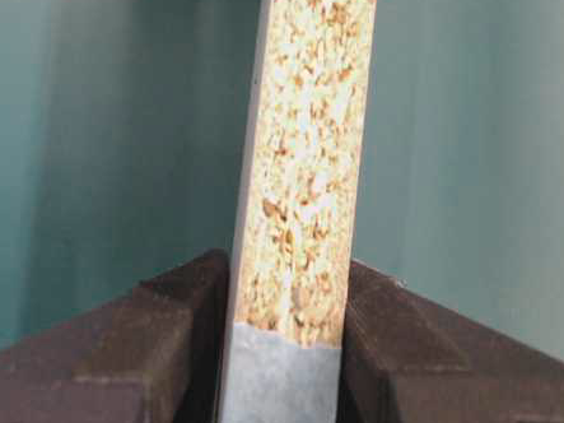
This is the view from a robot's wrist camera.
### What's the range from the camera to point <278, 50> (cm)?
I'd say 10.8 cm.

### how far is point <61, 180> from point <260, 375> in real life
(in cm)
Just about 7.1 cm.

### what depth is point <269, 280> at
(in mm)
114 mm, roughly.

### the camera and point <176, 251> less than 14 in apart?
Yes.

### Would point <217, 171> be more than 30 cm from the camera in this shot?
No.

